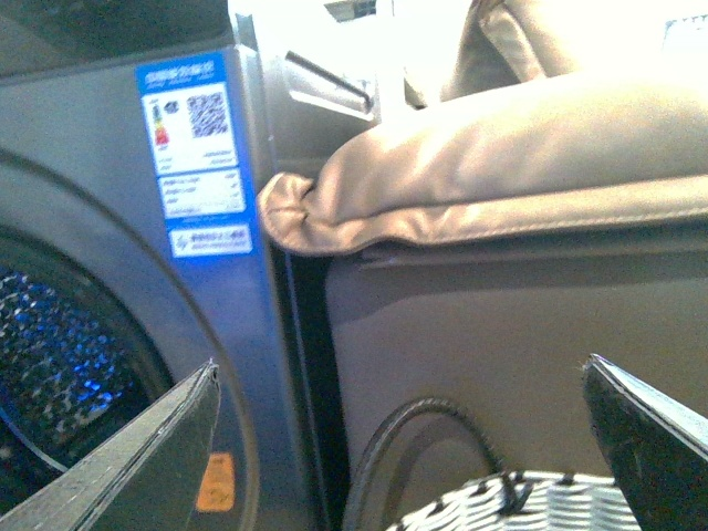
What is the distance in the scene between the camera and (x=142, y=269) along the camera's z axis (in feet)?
1.101

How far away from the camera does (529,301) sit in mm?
300

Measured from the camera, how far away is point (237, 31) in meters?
0.276

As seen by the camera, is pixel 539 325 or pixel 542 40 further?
pixel 542 40

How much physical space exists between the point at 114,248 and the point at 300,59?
222mm

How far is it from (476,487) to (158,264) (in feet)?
0.936

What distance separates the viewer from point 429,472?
0.357 metres

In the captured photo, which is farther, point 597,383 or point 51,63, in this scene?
point 51,63

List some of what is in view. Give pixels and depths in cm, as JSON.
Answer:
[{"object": "machine", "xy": [112, 221], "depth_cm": 32.8}, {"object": "white woven basket", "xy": [520, 503], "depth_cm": 32.0}]

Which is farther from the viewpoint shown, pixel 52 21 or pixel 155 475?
pixel 52 21

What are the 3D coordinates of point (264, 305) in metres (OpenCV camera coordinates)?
(-0.066, 0.025, 0.324)

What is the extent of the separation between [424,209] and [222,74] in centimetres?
15.5

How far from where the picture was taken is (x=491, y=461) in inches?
12.89

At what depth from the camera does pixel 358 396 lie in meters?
0.352

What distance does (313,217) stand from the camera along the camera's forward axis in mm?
293

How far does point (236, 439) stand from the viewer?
1.207 feet

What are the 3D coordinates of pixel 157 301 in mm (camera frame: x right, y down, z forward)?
(-154, 24, 343)

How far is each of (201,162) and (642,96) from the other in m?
0.281
